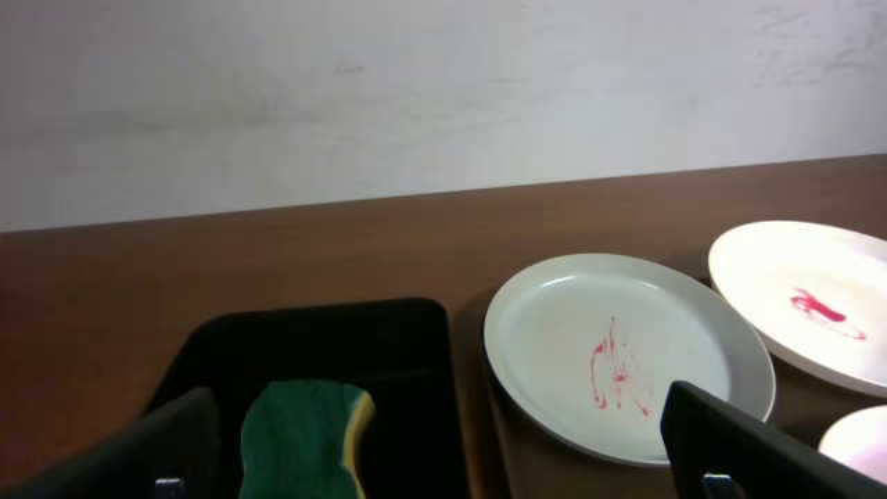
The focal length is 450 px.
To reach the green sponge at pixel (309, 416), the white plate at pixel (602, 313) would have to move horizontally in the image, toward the left.
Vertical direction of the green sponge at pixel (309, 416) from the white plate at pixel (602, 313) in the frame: down
